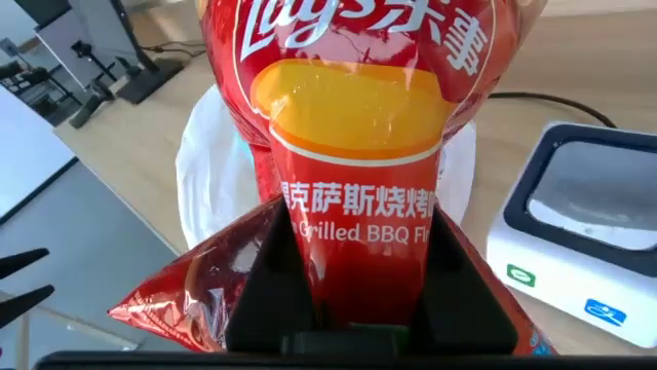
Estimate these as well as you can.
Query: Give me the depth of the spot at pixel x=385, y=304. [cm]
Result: 7.8 cm
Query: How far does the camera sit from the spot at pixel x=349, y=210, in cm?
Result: 7.4 cm
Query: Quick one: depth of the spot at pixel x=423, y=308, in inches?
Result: 3.0 in
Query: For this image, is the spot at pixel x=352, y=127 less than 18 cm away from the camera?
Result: yes
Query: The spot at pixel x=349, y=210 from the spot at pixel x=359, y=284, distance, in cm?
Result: 1.8 cm
